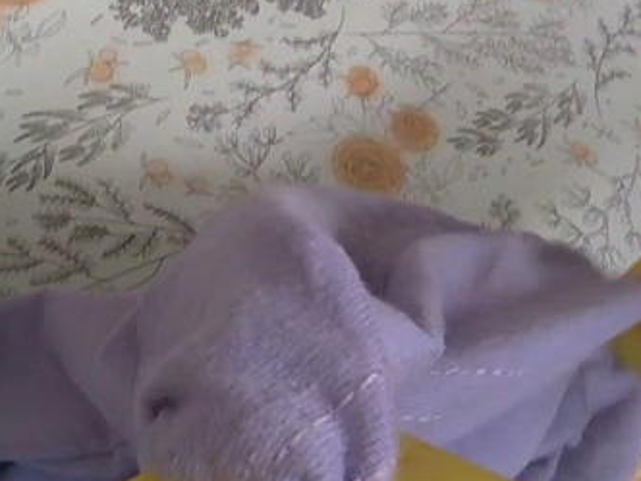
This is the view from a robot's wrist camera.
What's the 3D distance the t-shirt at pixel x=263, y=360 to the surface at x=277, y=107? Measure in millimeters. 320
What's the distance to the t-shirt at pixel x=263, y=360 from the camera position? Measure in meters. 0.08
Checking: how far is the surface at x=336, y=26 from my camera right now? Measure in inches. 17
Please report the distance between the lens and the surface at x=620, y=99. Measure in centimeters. 47
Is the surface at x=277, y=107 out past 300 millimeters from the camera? yes
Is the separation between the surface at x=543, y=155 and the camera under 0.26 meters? no
